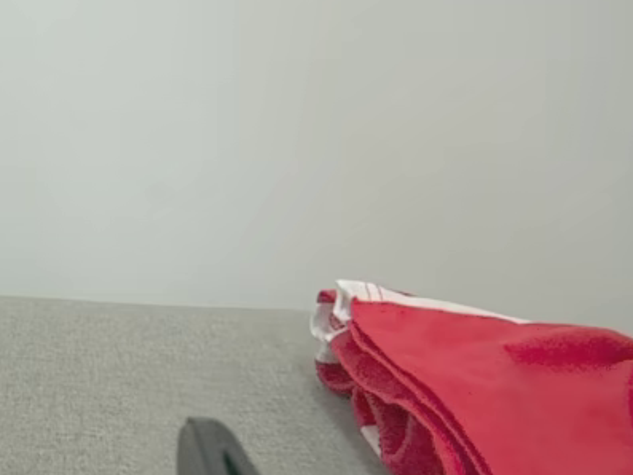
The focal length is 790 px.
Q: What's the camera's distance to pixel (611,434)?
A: 32.6 cm.
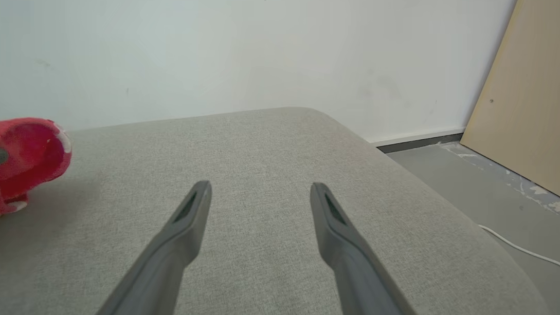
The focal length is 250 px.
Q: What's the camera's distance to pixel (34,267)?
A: 17.3 cm.
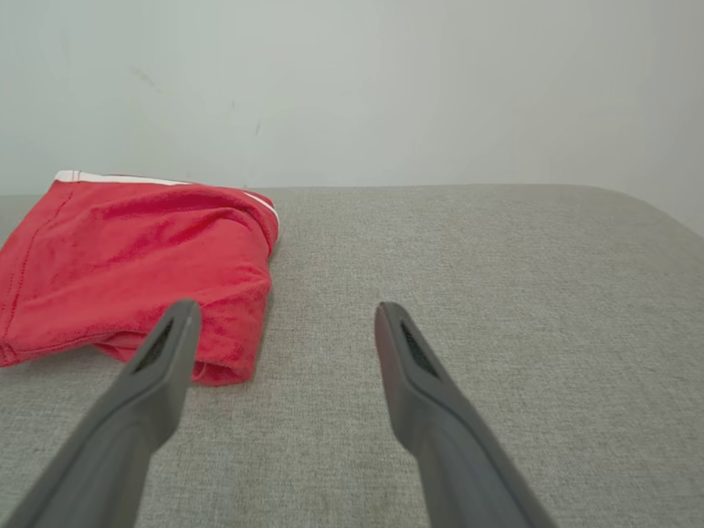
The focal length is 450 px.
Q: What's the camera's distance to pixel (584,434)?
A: 20.7 cm.
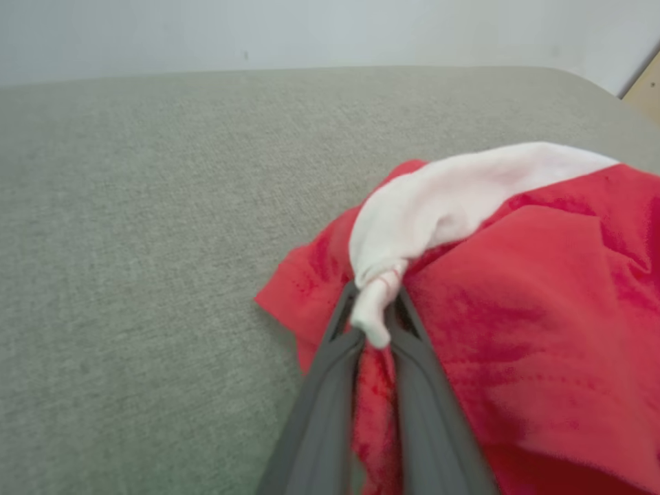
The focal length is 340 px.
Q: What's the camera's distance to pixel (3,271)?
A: 12.3 cm.
